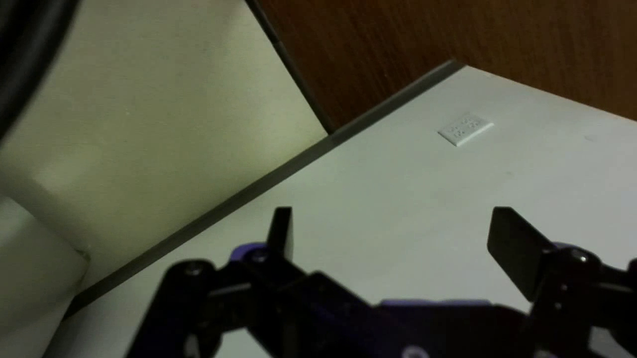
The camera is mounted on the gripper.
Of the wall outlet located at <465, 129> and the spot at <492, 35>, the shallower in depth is the wall outlet located at <465, 129>.
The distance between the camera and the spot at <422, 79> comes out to 1.46 meters.
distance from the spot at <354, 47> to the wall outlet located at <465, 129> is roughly 0.57 meters
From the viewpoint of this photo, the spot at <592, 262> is 0.11 meters away.
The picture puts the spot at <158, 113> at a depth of 1.34 meters.
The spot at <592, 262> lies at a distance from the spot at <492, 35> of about 1.49 meters.
